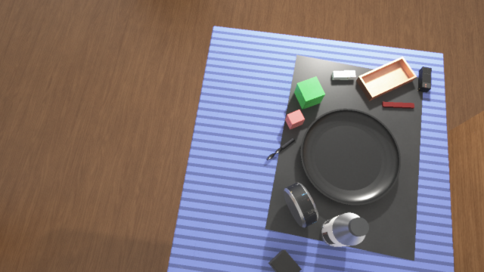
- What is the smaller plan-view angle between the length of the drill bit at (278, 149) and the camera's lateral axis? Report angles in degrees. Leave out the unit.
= 38
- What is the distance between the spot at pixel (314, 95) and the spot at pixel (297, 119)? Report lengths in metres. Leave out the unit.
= 0.064
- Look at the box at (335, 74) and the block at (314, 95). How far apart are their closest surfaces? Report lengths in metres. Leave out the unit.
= 0.051
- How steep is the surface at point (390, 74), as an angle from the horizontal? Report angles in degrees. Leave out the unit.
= 0
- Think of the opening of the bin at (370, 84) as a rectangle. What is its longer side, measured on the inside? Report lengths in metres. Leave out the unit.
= 0.114
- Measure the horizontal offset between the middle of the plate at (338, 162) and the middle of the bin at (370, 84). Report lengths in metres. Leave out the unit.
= 0.216
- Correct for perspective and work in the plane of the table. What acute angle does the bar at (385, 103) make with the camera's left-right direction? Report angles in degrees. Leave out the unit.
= 2
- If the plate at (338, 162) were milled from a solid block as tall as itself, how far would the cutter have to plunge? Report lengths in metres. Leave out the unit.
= 0.019
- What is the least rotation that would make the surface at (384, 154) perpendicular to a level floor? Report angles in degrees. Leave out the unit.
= 75
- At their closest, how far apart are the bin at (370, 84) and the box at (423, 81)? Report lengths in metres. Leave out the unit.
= 0.013
